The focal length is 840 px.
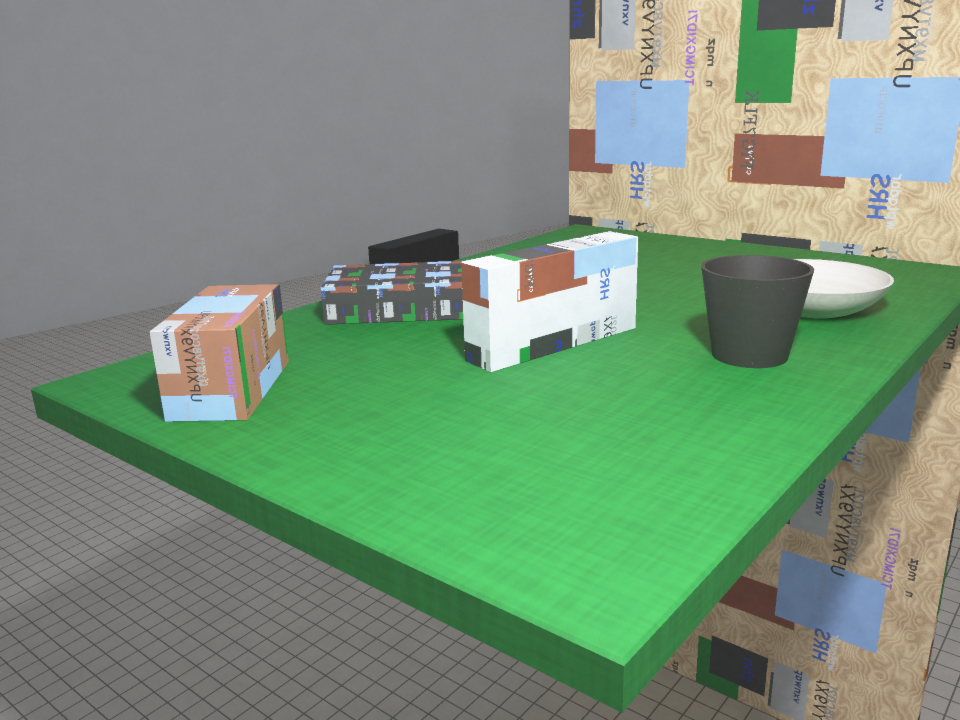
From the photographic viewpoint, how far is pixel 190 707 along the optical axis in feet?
4.64

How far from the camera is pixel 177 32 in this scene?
3573mm

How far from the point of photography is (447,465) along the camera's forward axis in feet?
1.81

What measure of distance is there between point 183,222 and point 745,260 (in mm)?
3465

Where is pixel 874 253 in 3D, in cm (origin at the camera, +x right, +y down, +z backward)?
(49.7, -13.4, -105.6)

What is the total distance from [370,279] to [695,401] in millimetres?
376

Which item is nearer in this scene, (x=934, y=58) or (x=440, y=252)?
(x=934, y=58)

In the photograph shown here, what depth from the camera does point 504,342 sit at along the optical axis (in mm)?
713

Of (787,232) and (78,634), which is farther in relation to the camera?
(78,634)

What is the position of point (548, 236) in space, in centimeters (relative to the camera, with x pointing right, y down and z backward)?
(10.2, -18.3, -124.2)

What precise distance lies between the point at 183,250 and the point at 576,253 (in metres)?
3.42

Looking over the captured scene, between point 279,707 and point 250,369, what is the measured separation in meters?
0.97

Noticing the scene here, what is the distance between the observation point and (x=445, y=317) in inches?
33.80

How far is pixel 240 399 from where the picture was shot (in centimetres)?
62.7

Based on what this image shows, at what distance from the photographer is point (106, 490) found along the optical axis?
2.16 m

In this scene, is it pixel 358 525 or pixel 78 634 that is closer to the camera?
pixel 358 525

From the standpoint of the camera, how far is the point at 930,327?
31.02 inches
